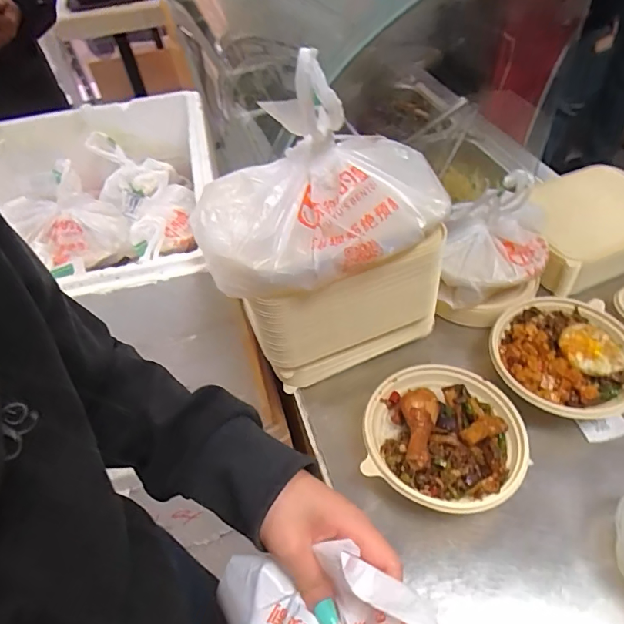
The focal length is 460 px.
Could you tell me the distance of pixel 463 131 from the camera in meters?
1.057

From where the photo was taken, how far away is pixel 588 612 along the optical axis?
1.483 feet

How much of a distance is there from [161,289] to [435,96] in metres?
0.953

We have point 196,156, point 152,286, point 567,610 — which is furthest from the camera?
point 196,156

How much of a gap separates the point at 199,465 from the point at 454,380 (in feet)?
1.161

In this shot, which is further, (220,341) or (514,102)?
(514,102)

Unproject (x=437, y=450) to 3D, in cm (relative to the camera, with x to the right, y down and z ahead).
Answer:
(13.9, 15.2, 50.6)

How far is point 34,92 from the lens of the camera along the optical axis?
1.186 metres

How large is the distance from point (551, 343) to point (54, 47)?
8.896ft

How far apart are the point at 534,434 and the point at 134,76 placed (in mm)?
2667

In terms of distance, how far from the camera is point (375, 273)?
52.0cm

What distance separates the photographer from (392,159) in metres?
0.520

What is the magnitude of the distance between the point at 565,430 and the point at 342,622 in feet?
1.376

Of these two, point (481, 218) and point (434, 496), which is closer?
point (434, 496)

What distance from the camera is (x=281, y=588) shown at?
0.307m

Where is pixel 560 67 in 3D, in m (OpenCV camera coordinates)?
(0.635, -0.625, 1.171)

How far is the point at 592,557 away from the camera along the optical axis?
0.486 metres

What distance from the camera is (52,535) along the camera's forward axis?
24.2 centimetres

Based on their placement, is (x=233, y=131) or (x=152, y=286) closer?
(x=152, y=286)

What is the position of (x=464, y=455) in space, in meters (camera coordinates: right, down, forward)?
(0.163, 0.154, 0.491)

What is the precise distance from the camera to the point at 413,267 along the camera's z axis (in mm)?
543

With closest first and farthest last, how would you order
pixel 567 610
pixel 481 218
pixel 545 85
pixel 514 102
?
pixel 567 610 → pixel 481 218 → pixel 514 102 → pixel 545 85

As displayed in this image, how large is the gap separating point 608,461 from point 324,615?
1.424ft
